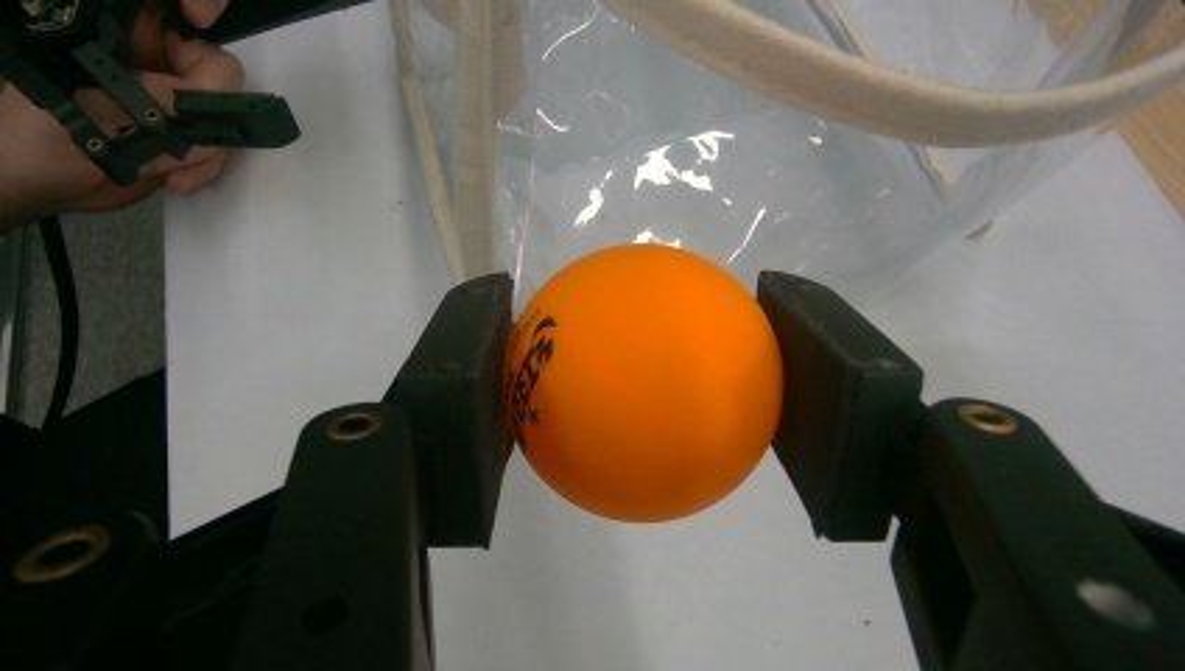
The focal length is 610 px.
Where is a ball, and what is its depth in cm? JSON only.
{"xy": [644, 381], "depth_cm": 8.3}
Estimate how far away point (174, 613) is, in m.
0.062
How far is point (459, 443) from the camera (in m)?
0.078
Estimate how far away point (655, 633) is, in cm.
24.5
